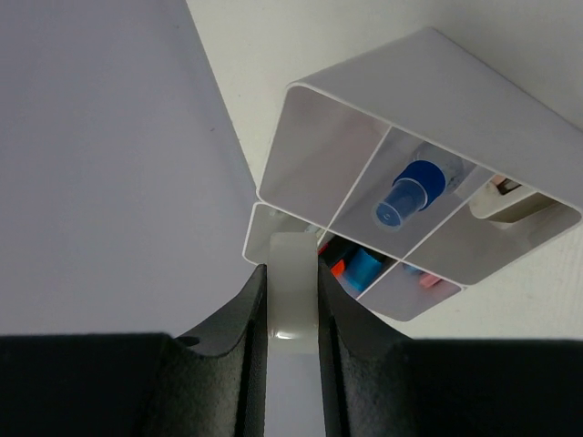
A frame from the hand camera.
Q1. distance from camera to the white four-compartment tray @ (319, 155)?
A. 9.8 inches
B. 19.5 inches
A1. A

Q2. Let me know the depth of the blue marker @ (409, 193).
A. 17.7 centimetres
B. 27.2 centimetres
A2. A

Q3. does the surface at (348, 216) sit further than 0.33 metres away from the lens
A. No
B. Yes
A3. A

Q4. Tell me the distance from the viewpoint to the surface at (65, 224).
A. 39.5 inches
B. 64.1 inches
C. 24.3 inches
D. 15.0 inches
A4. D

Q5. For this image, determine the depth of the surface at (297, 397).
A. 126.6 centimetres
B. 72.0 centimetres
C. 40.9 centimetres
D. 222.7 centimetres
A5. B

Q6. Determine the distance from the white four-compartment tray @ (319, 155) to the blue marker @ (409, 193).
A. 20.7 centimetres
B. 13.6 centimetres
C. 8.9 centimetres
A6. C

